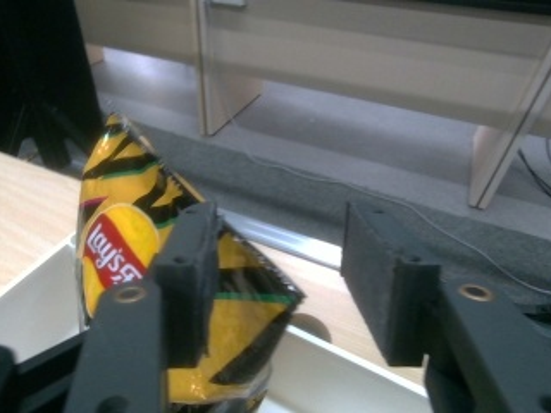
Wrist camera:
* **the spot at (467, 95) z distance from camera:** 1268 millimetres
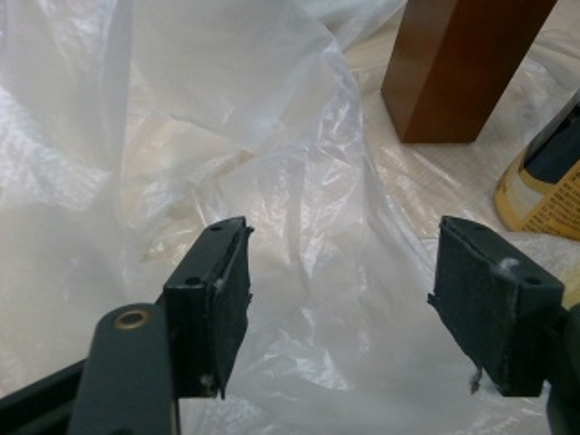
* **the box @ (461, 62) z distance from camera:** 195 millimetres
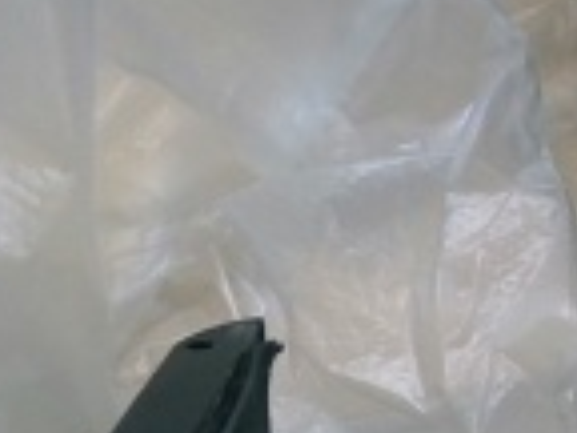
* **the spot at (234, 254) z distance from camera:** 209 millimetres
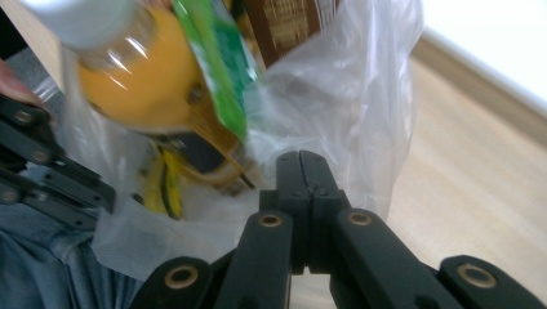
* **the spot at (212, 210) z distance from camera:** 229 millimetres
